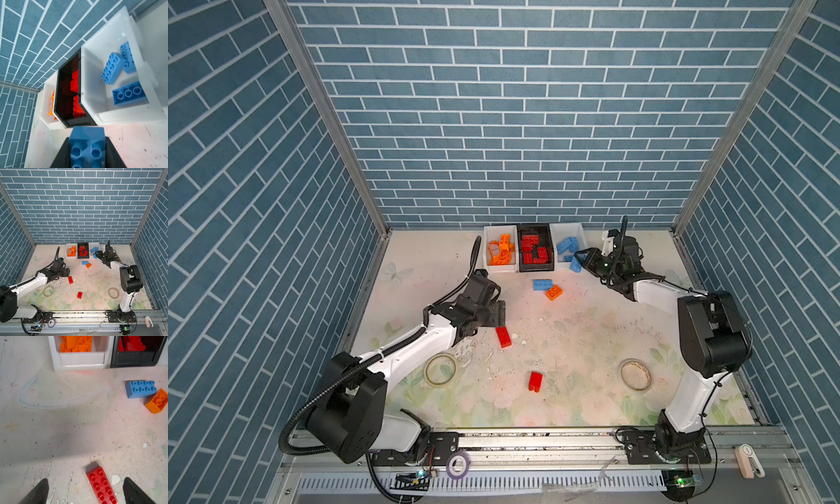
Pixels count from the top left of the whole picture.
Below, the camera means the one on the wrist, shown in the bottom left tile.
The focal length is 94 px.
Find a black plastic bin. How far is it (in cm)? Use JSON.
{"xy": [133, 359], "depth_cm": 21.2}
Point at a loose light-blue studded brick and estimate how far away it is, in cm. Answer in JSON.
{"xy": [140, 389], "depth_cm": 21.6}
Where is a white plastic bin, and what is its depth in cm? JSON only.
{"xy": [82, 359], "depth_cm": 19.0}
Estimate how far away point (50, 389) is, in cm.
20.9
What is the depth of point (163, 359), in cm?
22.3
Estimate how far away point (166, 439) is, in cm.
22.6
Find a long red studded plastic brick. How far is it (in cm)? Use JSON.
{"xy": [101, 485], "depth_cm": 16.8}
